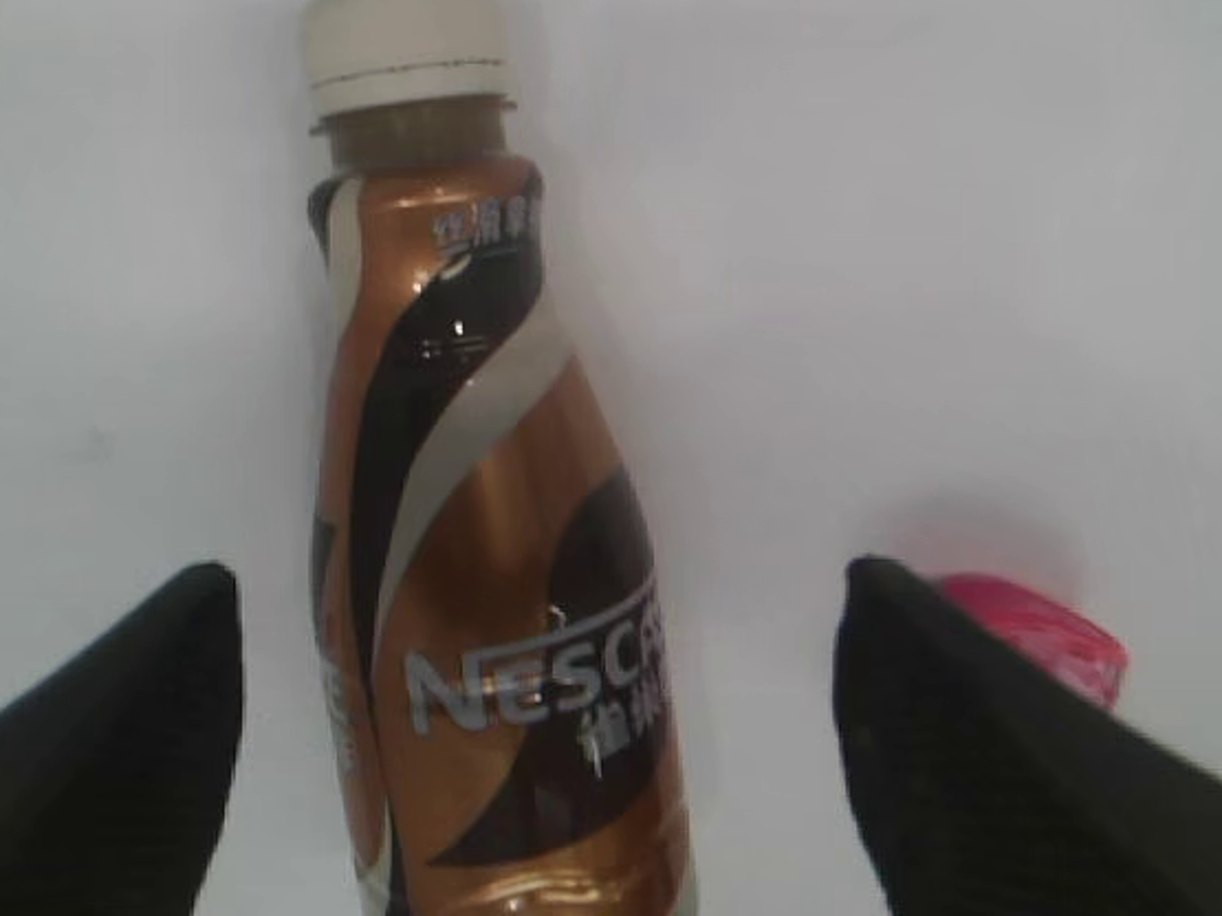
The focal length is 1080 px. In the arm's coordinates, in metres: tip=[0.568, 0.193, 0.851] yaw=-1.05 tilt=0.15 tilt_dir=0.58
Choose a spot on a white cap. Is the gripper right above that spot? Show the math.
White cap: at (408, 38)
Where the gripper would land: (538, 521)
Offset right in the image ≈ -0.020 m
Offset up in the image ≈ 0.068 m
Image right, in the arm's axes = (cos(yaw), sin(yaw)) = (cos(-1.05), sin(-1.05)) = (0.498, -0.867)
Image up, in the arm's axes = (-sin(yaw), cos(yaw)) = (0.867, 0.498)
Move = offset right × image right + offset up × image up = -0.020 × (0.498, -0.867) + 0.068 × (0.867, 0.498) = (0.049, 0.051) m
Goal = tip + move = (0.568, 0.193) + (0.049, 0.051) = (0.617, 0.244) m
Distance to move = √(0.049² + 0.051²) = 0.071 m
Lined up (within 0.02 m)? 0.071 ≥ 0.02, so no
